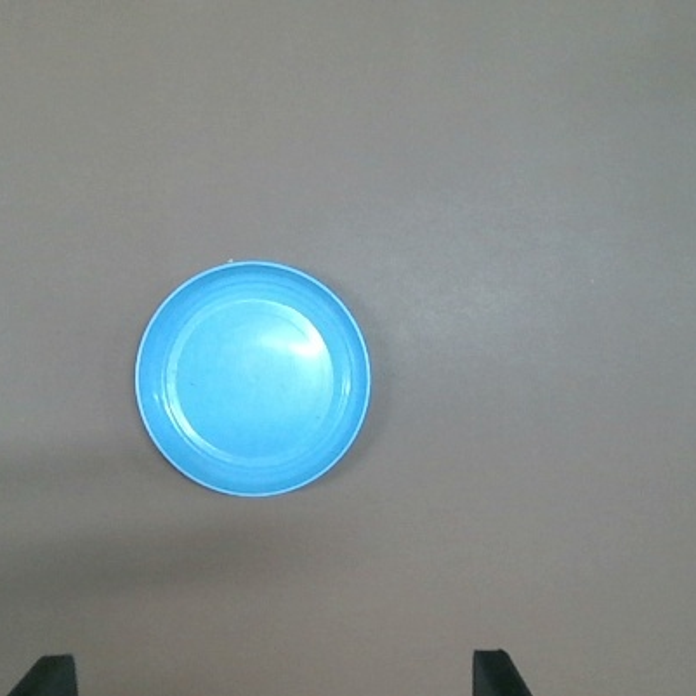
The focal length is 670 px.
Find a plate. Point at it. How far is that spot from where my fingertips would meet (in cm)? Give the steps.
Where the fingertips would meet: at (276, 663), depth ≈ 16.4 cm
Plate: at (252, 368), depth ≈ 58.0 cm
Forward = object depth - fingertip depth = 58.0 - 16.4 = 41.6 cm
Right of the fingertips ≈ -4.8 cm
Down from the fingertips ≈ -10.3 cm
Distance = √(forward² + right² + down²) = √(41.6² + (-4.8)² + (-10.3)²) = 43.1 cm
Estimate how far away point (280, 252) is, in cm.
57.8
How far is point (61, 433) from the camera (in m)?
0.591
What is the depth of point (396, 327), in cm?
58.3
